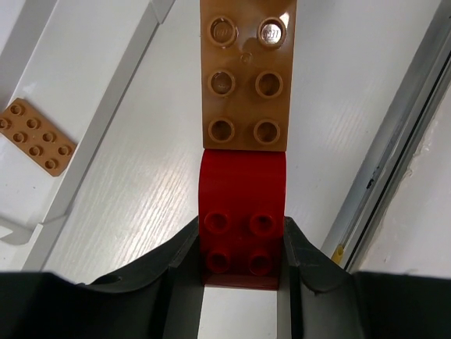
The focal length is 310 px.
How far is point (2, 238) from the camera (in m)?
0.24
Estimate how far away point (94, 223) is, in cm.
28.2
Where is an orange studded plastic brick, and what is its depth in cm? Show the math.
Position in the image: (23, 124)
Edges: (23, 152), (49, 122)
Size in pixels = sqrt((49 - 23)^2 + (152 - 122)^2) = 40 px
Real size: about 3.3 cm
Depth = focal length * real size / size in pixels = 310 * 3.3 / 40 = 25.6 cm
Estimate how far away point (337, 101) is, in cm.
30.2
